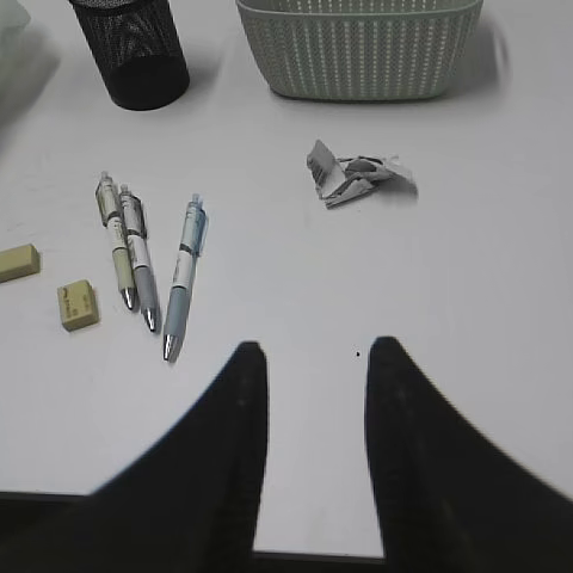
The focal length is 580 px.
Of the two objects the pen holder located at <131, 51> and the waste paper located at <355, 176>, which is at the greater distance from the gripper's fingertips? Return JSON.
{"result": "pen holder"}
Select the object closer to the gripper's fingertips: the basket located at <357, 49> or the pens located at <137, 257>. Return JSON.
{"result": "pens"}
